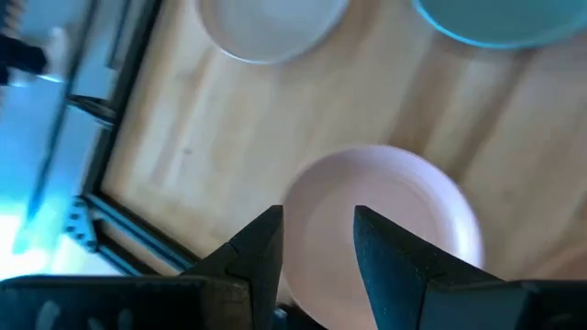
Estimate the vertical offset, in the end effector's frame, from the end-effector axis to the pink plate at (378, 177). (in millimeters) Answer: Down by 59 millimetres.
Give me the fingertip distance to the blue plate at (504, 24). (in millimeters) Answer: 273 millimetres.
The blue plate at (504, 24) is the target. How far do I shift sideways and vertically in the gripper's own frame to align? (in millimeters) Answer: Right by 175 millimetres, up by 86 millimetres.
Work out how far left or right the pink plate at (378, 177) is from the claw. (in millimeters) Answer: Right by 75 millimetres.
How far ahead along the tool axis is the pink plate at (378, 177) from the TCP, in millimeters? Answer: 188 millimetres.
